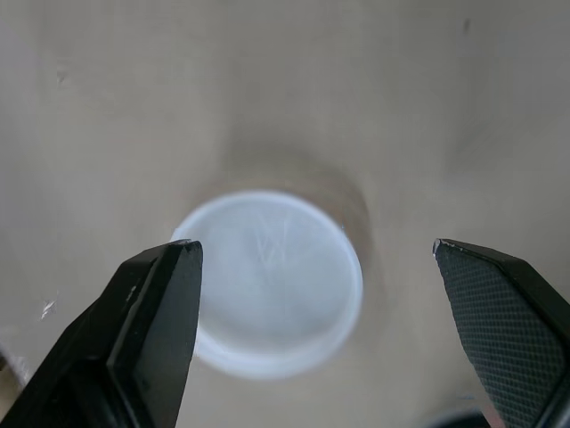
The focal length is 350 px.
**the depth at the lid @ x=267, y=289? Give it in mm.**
120

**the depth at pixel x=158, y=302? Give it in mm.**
66

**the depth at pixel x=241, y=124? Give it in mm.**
106

